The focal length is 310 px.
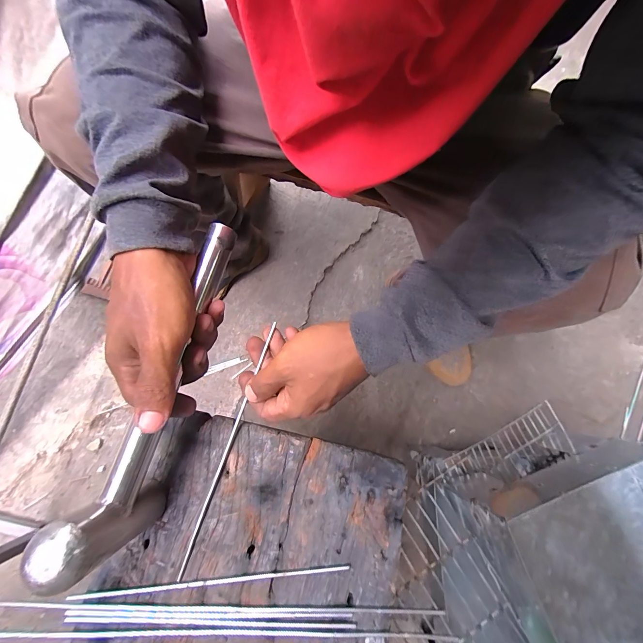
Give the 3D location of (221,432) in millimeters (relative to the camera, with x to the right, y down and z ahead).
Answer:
(-92, 103, 283)

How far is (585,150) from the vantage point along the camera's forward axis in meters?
0.188

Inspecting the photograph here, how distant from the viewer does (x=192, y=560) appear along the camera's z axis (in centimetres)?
25.4

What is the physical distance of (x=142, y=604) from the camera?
245 mm

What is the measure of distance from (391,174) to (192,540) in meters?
0.335

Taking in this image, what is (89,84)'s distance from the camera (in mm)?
219

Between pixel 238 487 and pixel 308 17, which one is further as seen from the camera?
pixel 238 487

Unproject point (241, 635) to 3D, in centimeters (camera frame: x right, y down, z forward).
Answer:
(-6.3, 24.8, 24.1)

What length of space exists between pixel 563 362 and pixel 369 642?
718 mm

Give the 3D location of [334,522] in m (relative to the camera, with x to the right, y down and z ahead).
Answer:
(0.011, 0.172, 0.262)

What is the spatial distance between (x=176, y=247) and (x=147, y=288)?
0.129 ft

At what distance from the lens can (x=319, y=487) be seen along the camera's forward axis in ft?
0.885

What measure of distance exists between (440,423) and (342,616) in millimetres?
486

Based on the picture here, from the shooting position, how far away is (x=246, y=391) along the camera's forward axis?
0.913ft

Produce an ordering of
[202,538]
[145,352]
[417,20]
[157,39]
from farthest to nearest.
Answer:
[202,538] → [157,39] → [145,352] → [417,20]

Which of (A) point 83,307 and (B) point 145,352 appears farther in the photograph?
(A) point 83,307

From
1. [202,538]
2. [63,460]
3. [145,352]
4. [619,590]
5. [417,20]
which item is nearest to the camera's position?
[417,20]

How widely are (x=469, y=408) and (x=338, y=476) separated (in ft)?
1.664

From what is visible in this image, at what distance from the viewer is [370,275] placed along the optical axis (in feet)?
2.480

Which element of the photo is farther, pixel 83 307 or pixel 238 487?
pixel 83 307

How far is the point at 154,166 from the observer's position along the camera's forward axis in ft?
0.712

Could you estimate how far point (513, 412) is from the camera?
68.4 centimetres

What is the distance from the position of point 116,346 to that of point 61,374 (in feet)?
2.122
